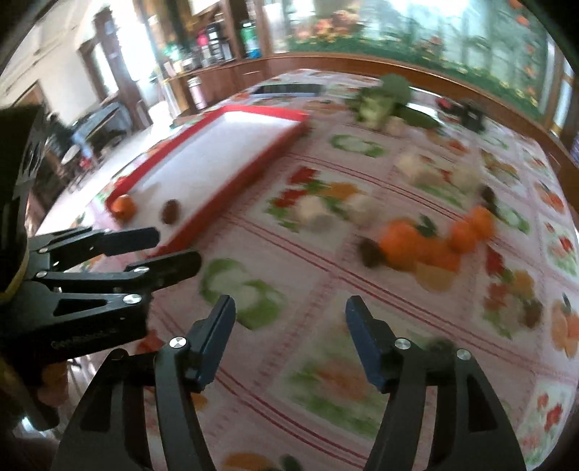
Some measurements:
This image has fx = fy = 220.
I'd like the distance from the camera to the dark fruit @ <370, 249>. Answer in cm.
17.3 cm

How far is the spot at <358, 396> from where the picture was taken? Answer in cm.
12.3 cm

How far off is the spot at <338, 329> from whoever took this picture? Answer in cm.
15.6 cm

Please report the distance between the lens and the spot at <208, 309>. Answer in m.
0.177 m

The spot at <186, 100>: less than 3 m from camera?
yes

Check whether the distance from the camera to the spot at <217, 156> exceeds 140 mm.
yes

